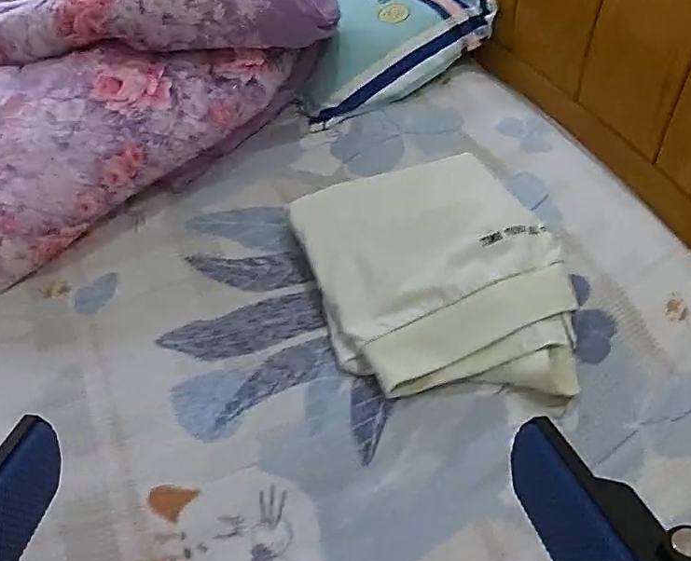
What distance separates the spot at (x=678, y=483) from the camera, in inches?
20.3 inches.
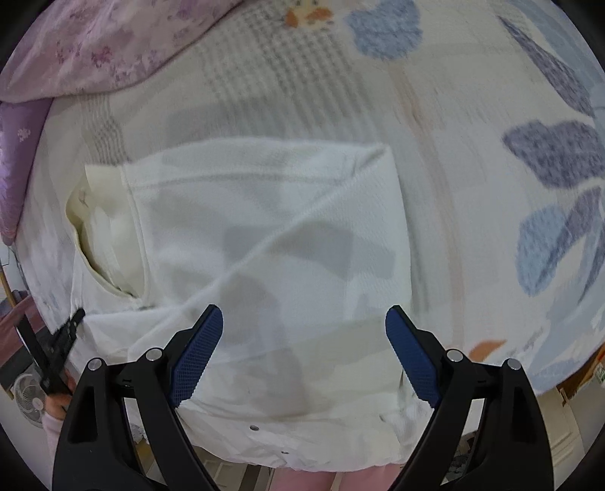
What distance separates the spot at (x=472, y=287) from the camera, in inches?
6.2 inches.
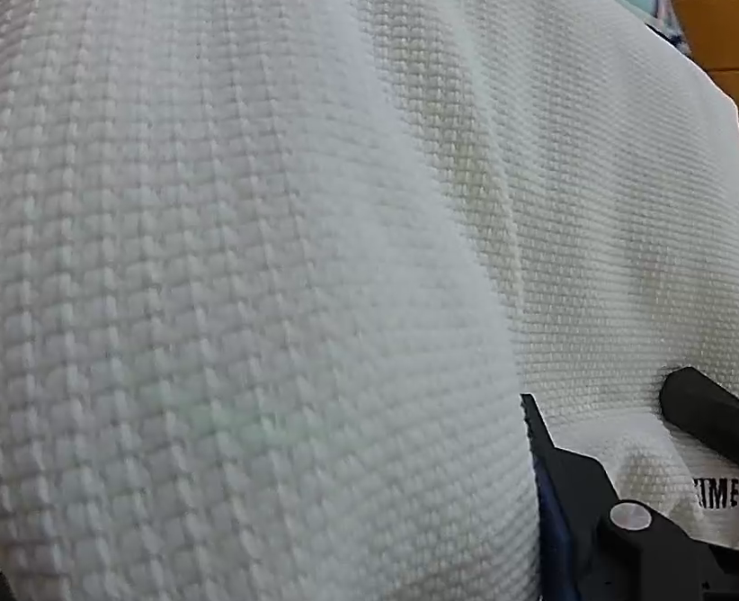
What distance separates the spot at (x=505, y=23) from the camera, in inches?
5.3 inches.
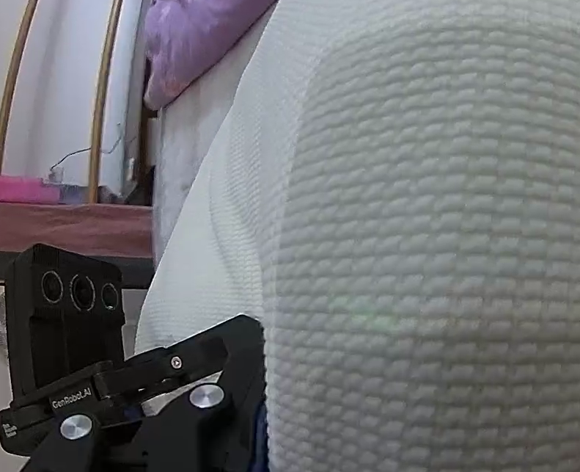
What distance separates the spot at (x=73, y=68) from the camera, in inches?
80.7 inches.
